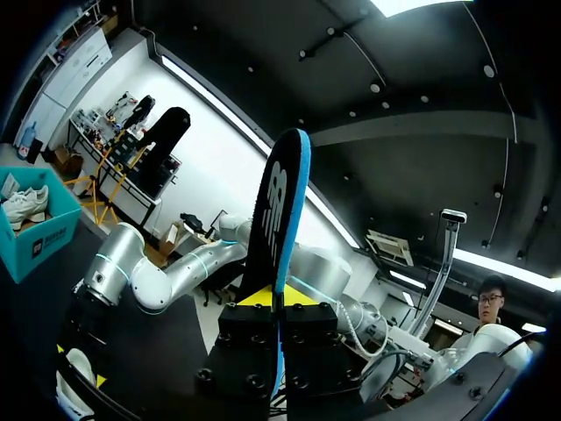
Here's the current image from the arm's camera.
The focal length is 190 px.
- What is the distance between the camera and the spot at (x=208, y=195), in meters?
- 2.967 m.
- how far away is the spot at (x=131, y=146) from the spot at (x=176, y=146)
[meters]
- 0.816 m.
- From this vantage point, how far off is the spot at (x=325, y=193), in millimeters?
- 3640 mm.
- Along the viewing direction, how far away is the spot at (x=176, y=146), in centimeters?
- 257.0 cm.
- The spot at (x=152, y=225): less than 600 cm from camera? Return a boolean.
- True
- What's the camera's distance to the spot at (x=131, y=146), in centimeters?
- 187.9 cm.
